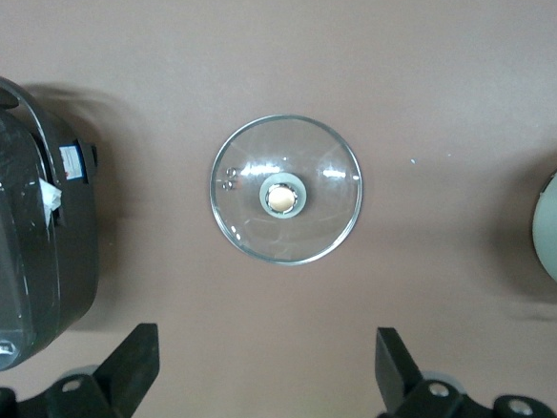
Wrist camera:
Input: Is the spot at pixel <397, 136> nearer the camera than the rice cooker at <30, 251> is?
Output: Nope
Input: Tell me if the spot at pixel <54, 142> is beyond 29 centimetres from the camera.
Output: Yep
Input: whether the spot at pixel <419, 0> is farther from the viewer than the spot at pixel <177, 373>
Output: Nope
